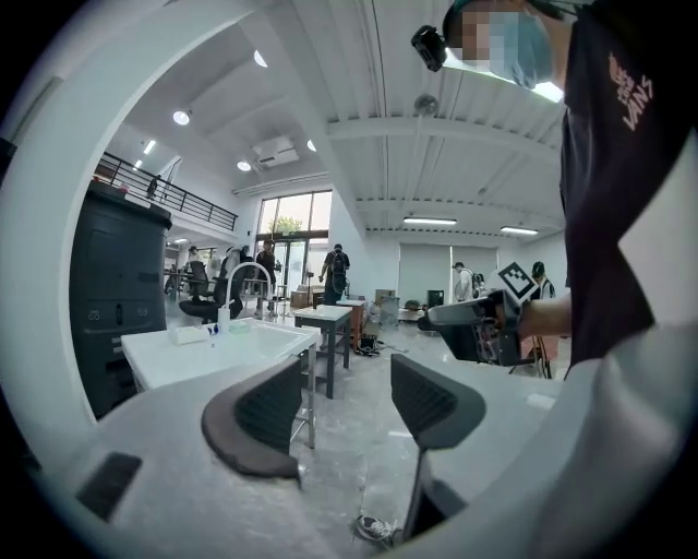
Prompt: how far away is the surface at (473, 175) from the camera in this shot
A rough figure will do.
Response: 2.0 metres.

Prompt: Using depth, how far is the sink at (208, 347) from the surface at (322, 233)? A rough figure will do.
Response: 5.7 metres.

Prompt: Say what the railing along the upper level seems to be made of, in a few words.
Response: Dark painted metal

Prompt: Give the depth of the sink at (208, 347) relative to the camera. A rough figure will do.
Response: 0.5 metres.

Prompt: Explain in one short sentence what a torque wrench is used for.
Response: It tightens a bolt or nut to a specific torque.

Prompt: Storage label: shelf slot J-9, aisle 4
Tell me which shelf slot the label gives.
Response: Slot J-9

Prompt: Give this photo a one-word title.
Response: Workshop

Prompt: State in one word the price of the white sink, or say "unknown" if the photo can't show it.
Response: Unknown

